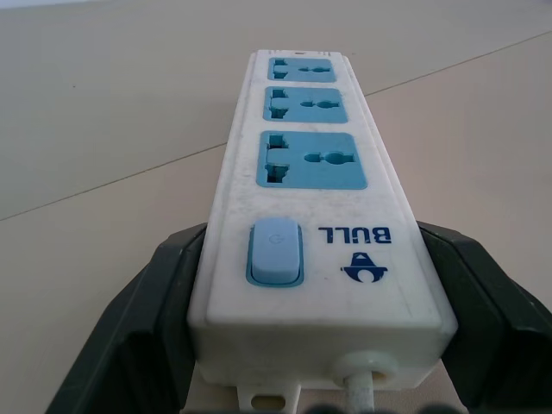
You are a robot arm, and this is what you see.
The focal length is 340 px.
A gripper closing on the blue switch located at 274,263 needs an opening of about 0.4 in.
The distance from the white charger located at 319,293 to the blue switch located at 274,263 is 0.4 in.
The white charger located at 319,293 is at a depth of 2.8 in.
